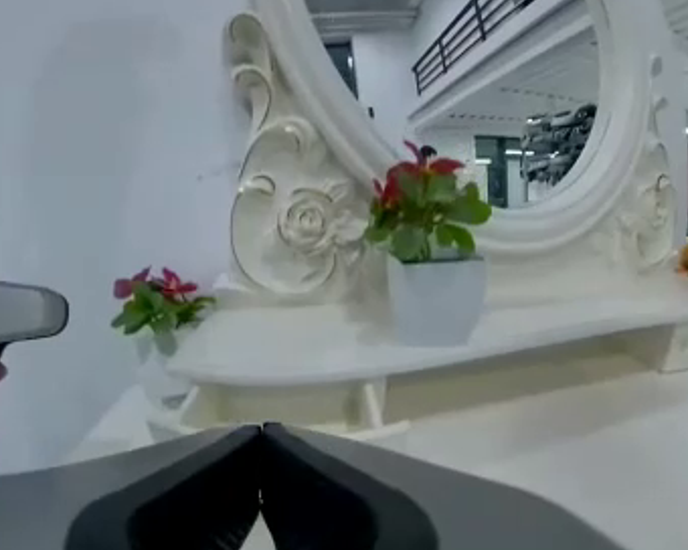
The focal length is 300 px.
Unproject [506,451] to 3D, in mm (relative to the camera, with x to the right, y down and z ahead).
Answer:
(147, 149, 242)

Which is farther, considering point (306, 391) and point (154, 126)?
point (154, 126)

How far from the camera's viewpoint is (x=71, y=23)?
9.06 inches

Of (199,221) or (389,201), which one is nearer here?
(389,201)

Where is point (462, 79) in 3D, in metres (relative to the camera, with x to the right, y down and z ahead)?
(1.705, -2.577, 3.773)

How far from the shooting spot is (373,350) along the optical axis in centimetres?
23.9

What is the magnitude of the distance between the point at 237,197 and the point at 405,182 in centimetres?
16.7

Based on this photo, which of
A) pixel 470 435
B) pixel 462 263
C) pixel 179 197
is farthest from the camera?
pixel 179 197

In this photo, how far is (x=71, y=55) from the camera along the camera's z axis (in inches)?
9.62

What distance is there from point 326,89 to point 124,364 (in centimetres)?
43.4

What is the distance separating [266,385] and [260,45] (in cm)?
31.9

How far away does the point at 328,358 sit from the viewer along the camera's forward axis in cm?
22.7

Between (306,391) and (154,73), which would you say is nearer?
(306,391)

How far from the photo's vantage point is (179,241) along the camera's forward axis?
1.092 feet

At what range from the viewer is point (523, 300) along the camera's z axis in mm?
332

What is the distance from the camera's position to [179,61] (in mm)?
284

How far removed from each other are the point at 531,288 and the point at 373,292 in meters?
0.19

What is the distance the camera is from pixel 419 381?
33.7cm

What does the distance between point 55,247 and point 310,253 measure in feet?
1.17

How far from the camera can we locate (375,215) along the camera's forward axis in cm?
26.4

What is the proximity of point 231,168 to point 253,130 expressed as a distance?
0.06 meters

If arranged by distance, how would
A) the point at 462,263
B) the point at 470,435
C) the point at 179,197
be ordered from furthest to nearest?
the point at 179,197 > the point at 470,435 > the point at 462,263

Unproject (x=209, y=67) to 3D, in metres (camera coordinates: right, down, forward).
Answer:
(-0.145, -0.247, 0.292)
